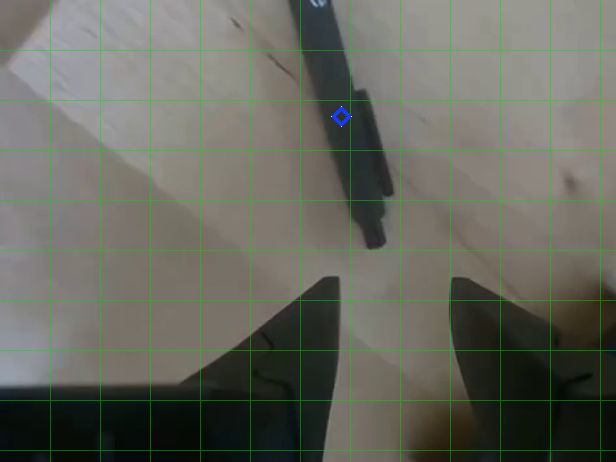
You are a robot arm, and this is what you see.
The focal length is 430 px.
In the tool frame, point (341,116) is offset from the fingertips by 17 millimeters left, 44 millimeters up and 18 millimeters forward.
